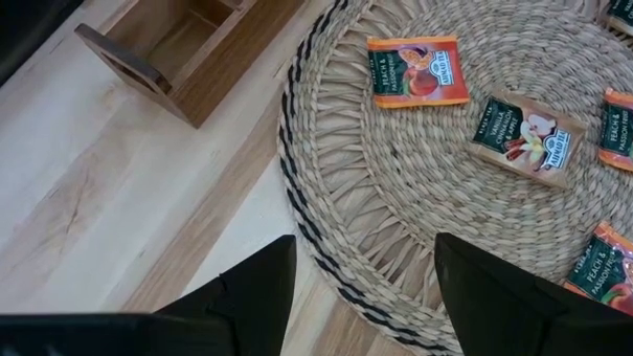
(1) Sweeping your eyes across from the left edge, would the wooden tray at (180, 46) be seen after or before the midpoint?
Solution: Before.
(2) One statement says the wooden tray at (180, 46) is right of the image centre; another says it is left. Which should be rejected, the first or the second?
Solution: The first.
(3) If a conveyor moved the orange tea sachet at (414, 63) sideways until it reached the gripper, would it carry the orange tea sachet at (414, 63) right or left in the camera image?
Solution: Left.
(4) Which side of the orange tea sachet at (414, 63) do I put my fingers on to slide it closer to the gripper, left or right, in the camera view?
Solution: Right.
